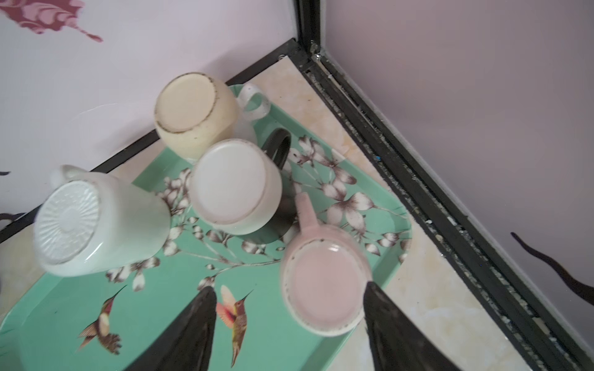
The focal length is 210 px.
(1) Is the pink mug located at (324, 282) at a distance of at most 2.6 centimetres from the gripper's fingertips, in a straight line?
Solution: no
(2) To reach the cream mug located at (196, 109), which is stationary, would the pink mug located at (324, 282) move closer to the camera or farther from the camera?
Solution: farther
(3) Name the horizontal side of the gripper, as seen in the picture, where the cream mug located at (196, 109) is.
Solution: left
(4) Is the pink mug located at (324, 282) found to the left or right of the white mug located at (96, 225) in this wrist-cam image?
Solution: right
